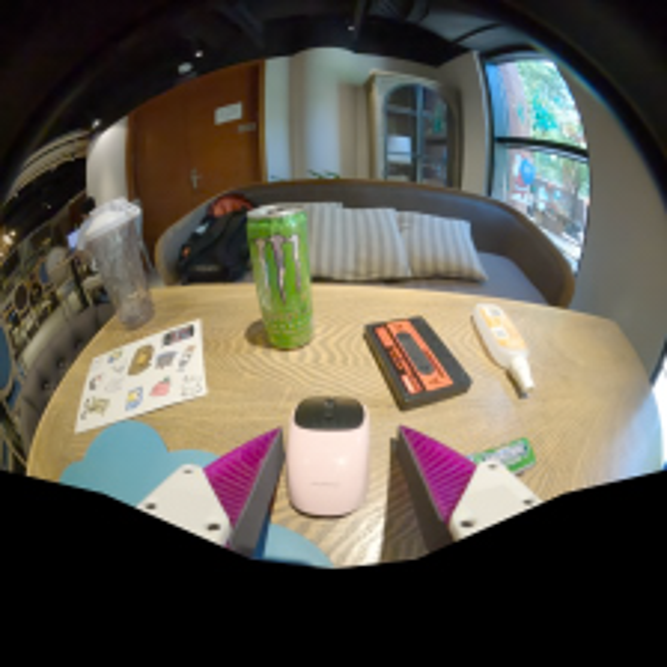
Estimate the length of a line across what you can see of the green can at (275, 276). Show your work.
Physical size ≈ 5.3 cm
Edge pixels: (253, 278), (307, 275)
Size in the image = √((307 - 253)² + (278 - 275)²) = 54 px
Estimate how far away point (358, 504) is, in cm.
14.9
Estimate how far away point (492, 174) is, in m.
1.62
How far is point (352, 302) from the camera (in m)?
0.37
